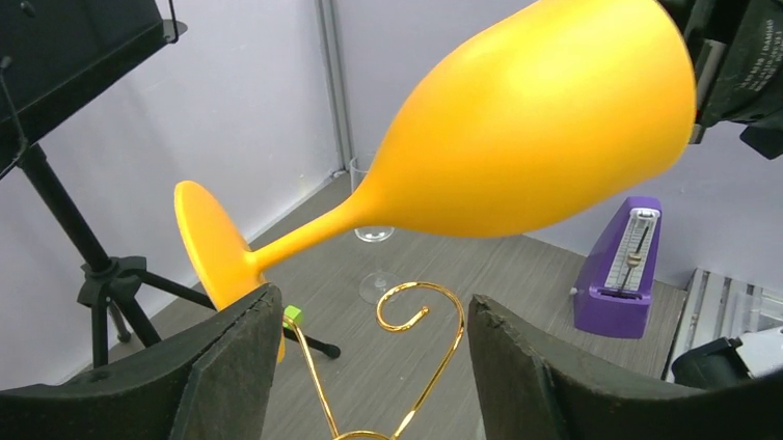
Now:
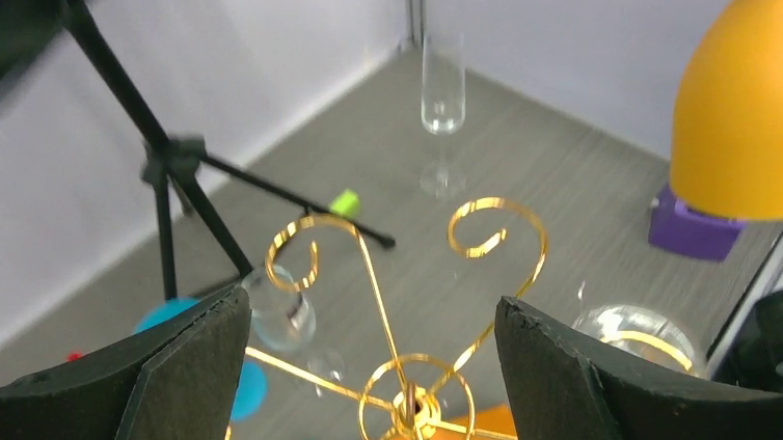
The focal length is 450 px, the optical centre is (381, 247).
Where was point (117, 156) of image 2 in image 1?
[52, 287]
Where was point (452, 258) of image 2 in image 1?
[395, 359]
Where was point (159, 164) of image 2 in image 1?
[98, 285]
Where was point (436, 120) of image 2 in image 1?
[369, 234]
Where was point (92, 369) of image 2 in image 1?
on the gripper
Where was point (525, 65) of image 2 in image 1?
hidden
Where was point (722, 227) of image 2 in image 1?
[632, 305]
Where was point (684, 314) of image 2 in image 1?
hidden
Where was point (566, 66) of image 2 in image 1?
hidden
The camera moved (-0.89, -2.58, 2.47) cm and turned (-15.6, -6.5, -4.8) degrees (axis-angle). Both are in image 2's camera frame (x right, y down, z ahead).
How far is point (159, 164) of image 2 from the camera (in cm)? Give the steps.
Match in image 1: (98, 285)
Lens distortion: small
With the camera's turn undone = (98, 285) rotated by (15.6, 6.5, 4.8) degrees = (163, 142)
Parallax in y = 142 − 164 = -22 px
Pixels from centre = 142 − 247 = -105 px
Depth = (focal length × move down − pixels from centre × move ahead) / parallax = (450 × (-2.58) − (-105) × 2.47) / (-22) = (-1161 − (-259.35)) / (-22) = -901.65 / (-22) = 41.0 cm
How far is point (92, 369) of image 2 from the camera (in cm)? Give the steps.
Match in image 1: it moves with the camera, so can't triangulate
Depth by eye ≈ 7.8 cm
